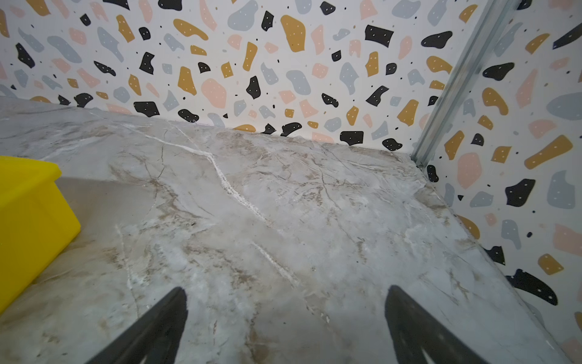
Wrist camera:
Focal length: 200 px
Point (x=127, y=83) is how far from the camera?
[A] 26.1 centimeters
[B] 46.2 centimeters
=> [B] 46.2 centimeters
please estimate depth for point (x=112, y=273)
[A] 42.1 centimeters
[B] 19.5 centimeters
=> [B] 19.5 centimeters
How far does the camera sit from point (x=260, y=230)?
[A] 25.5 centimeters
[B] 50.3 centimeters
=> [A] 25.5 centimeters
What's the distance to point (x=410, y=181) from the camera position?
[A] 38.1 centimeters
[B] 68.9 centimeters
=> [A] 38.1 centimeters
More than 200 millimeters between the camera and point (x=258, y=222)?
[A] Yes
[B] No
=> [A] Yes
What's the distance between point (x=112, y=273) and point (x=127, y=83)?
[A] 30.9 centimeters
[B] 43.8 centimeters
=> [B] 43.8 centimeters
